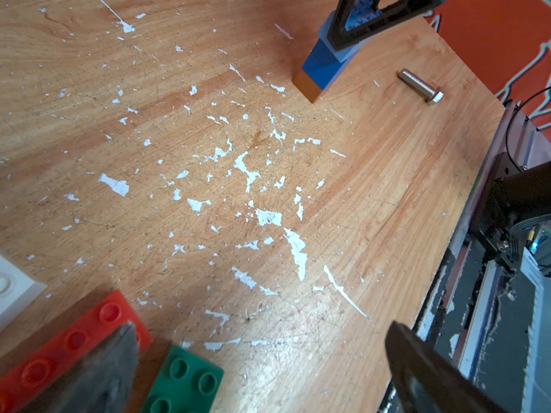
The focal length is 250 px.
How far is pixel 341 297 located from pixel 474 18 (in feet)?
2.059

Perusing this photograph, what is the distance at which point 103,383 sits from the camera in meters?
0.077

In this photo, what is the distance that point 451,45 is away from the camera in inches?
22.08

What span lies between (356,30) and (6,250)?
27.1 centimetres

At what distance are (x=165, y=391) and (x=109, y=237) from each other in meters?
0.087

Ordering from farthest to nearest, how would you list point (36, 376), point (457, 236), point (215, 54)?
point (457, 236)
point (215, 54)
point (36, 376)

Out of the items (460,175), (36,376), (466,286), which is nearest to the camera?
(36,376)

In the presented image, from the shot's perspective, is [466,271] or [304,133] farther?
[466,271]

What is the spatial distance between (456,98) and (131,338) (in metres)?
0.537

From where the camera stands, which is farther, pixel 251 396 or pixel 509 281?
pixel 509 281

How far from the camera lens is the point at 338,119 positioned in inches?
11.15

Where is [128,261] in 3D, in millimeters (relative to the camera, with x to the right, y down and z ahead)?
(-91, 31, 151)

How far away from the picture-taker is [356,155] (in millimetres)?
276

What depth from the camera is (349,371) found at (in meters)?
0.191

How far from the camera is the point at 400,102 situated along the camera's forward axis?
35.2cm

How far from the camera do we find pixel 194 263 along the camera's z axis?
16.7cm

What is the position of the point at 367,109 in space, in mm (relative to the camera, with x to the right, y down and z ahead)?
(112, -112, 313)

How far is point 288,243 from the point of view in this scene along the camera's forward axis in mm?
203

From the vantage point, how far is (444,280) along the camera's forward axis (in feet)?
0.878

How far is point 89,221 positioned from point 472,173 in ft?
1.460

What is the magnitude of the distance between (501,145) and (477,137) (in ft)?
0.205

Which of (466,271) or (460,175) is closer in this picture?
(466,271)

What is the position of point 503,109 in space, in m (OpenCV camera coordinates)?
(0.431, -0.175, 0.503)
